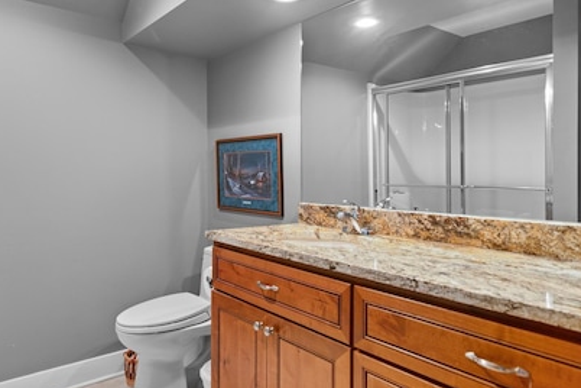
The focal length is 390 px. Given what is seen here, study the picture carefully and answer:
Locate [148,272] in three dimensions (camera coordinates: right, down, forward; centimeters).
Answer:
(-97, 53, 253)

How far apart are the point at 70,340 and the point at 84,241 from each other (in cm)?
59

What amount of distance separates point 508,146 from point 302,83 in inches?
41.3

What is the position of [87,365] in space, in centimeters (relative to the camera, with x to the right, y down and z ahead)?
(-124, 104, 225)

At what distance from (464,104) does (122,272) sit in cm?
211

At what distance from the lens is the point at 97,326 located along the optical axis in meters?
2.30

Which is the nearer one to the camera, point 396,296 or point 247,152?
point 396,296

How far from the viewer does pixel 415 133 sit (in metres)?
1.75

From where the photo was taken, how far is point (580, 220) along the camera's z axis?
1.34m

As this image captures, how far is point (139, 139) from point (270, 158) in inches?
35.4

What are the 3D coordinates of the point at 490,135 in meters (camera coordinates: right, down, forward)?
(0.71, -0.22, 1.52)

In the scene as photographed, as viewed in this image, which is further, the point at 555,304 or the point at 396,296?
the point at 396,296

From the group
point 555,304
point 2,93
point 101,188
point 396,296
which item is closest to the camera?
point 555,304

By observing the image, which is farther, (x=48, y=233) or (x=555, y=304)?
(x=48, y=233)

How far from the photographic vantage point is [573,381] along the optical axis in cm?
81

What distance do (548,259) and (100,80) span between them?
2.35 metres

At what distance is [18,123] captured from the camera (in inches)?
76.3

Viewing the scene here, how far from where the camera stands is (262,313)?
56.1 inches

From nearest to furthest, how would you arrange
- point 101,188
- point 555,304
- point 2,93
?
point 555,304, point 2,93, point 101,188

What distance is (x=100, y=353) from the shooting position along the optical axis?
232 centimetres

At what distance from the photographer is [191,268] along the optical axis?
2.77m

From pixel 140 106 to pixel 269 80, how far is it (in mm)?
883

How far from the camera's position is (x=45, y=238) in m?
2.07
